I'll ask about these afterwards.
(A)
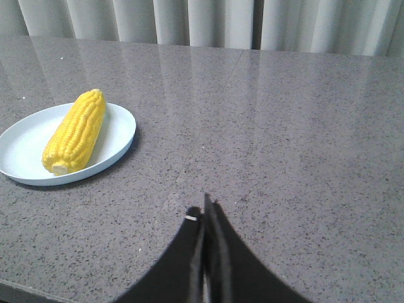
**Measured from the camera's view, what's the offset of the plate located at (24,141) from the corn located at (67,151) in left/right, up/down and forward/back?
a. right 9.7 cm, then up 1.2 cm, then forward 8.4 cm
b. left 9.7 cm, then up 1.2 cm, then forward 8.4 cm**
b

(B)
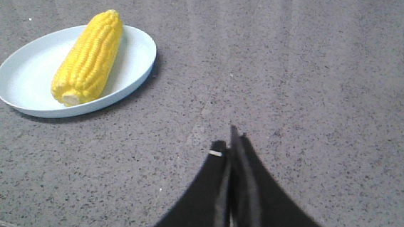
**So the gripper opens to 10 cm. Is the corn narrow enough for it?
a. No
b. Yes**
b

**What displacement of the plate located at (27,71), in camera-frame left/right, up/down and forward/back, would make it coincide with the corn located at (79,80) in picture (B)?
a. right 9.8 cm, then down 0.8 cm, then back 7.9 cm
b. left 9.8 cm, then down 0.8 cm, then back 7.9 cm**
a

